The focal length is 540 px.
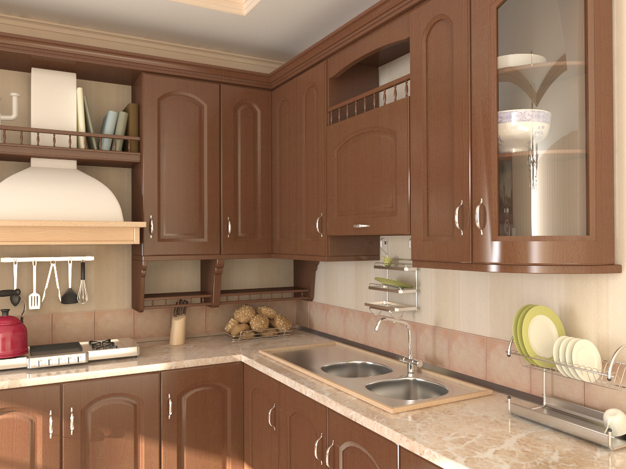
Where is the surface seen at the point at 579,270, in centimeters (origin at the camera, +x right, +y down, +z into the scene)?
(77, 10, 157)

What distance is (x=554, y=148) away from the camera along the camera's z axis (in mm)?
1580

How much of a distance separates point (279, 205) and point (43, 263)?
124 cm

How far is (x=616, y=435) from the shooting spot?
1502mm

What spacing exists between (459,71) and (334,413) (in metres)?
1.23

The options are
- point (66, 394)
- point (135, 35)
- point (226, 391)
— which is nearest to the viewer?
point (66, 394)

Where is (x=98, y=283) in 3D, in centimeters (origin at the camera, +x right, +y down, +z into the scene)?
(-114, 26, 288)

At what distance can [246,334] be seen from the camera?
3.01 meters

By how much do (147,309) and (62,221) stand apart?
80 cm

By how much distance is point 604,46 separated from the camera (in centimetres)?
158

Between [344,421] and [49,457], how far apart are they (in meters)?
1.28

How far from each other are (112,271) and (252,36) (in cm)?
148

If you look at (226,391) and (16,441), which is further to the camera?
(226,391)

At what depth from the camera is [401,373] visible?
7.31 feet

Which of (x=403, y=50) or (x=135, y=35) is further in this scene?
(x=135, y=35)

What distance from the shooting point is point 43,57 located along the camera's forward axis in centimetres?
251

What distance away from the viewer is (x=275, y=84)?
2992mm

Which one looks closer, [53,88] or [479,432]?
[479,432]

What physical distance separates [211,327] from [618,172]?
228 cm

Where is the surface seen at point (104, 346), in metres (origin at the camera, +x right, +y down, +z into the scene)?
(-0.98, 0.53, 2.56)

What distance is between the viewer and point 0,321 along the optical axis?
2.32 meters

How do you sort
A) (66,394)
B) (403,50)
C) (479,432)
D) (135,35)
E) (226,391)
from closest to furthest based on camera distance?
1. (479,432)
2. (66,394)
3. (403,50)
4. (226,391)
5. (135,35)

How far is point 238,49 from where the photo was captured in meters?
3.15
